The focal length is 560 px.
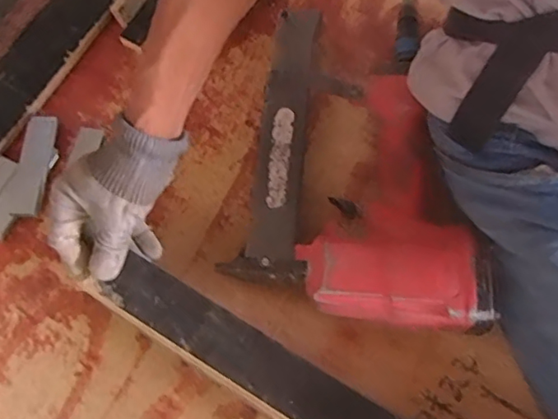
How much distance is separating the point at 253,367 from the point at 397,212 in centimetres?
18.5

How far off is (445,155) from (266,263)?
0.604ft

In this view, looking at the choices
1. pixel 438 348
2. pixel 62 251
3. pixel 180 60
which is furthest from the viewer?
pixel 438 348

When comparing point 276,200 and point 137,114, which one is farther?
point 276,200

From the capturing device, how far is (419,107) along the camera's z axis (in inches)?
22.08

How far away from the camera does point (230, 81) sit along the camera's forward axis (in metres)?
0.632

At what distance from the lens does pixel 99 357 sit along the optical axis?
0.526 meters

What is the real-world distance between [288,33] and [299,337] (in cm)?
31.8

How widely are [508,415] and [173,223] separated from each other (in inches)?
14.12

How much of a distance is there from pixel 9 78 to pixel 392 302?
477mm

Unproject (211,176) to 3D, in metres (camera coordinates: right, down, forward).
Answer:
(-0.071, -0.035, 0.591)

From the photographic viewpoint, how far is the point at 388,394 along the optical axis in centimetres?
51.4

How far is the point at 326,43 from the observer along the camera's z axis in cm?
64.7

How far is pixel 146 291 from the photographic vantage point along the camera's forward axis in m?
0.486

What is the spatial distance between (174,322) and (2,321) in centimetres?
18.9

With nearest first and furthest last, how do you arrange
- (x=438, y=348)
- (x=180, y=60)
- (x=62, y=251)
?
(x=180, y=60) → (x=62, y=251) → (x=438, y=348)

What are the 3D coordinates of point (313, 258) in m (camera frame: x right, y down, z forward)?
(0.030, 0.042, 0.496)

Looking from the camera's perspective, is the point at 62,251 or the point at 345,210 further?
the point at 345,210

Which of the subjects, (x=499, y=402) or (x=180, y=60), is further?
(x=499, y=402)

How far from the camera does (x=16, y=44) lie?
0.639 metres

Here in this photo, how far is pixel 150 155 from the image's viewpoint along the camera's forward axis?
0.437m

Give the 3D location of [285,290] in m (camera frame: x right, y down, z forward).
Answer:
(0.006, 0.077, 0.545)

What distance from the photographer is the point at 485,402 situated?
509mm
